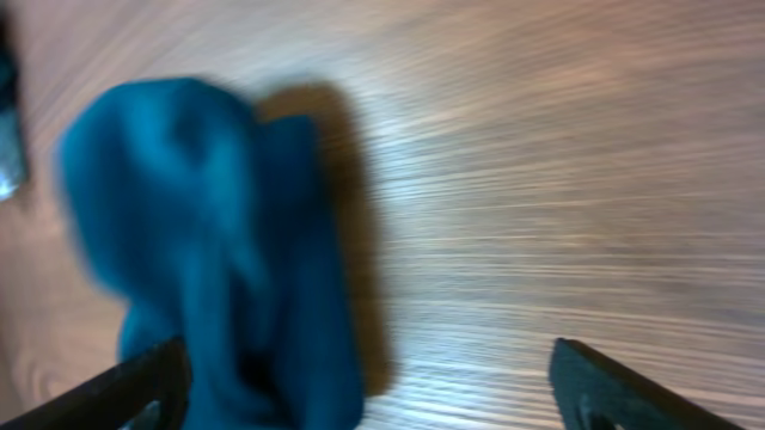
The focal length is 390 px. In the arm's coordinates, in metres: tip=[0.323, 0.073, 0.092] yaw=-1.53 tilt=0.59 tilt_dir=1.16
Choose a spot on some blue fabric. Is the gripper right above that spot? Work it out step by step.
Blue fabric: pixel (195, 186)
Where the gripper would land: (493, 254)
Offset right in the picture ≈ -0.132 m
Offset up in the picture ≈ 0.029 m
Picture right, in the arm's axes = (cos(yaw), sin(yaw)) = (cos(-1.53), sin(-1.53)) = (0.041, -0.999)
Picture up, in the arm's axes = (-sin(yaw), cos(yaw)) = (0.999, 0.041)
Move = offset right × picture right + offset up × picture up = -0.132 × (0.041, -0.999) + 0.029 × (0.999, 0.041) = (0.024, 0.133) m
Goal = tip + move = (0.323, 0.073) + (0.024, 0.133) = (0.347, 0.206) m
Distance to move = √(0.024² + 0.133²) = 0.135 m
Lined up (within 0.02 m)? 0.135 ≥ 0.02, so no
